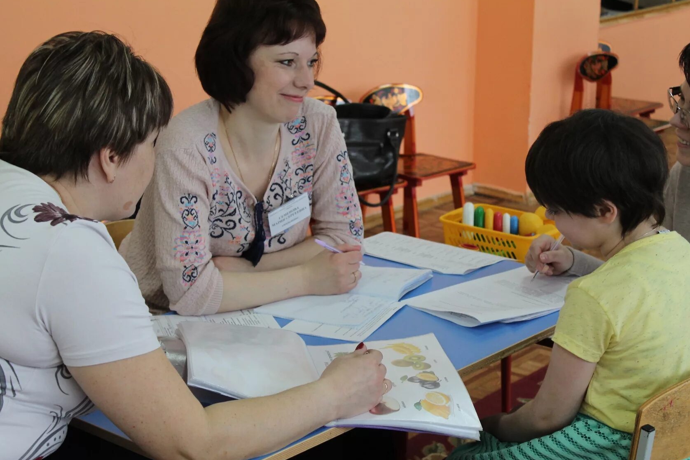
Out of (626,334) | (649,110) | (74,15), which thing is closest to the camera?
(626,334)

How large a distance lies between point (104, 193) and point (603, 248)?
86cm

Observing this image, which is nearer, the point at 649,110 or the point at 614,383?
the point at 614,383

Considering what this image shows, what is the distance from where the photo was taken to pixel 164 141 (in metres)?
1.60

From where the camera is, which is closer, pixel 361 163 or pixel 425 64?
pixel 361 163

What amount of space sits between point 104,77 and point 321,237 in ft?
3.11

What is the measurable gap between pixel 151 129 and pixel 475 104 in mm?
4280

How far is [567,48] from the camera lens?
492 centimetres

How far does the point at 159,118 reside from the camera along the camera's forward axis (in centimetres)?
107

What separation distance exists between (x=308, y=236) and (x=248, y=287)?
1.32ft

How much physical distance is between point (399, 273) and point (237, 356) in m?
0.64

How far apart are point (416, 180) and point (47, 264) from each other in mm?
2872

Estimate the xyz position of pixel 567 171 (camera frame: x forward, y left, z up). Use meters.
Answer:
(1.17, -0.38, 0.10)

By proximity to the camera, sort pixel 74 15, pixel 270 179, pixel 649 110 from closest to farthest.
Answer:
1. pixel 270 179
2. pixel 74 15
3. pixel 649 110

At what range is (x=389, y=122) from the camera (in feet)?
10.4

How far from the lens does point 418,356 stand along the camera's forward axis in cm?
127

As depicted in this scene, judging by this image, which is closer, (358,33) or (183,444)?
(183,444)

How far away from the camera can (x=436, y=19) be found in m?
4.59

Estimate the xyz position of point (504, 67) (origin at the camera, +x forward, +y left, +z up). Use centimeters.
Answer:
(483, -112, 114)

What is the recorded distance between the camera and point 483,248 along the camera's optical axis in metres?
2.29

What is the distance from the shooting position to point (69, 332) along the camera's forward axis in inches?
34.2

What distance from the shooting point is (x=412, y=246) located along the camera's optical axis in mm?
1939

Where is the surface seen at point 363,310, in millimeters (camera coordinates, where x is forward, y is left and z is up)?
(1505, -40, -175)
